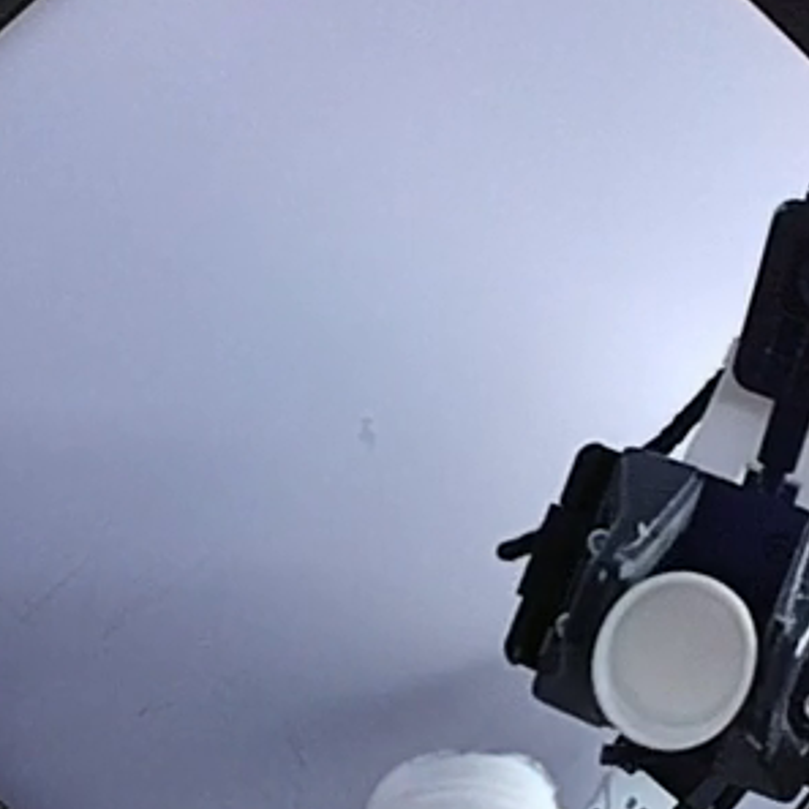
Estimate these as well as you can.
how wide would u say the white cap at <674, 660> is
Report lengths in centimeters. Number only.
2.8
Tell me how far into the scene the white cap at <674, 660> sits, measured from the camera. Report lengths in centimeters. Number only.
15.4
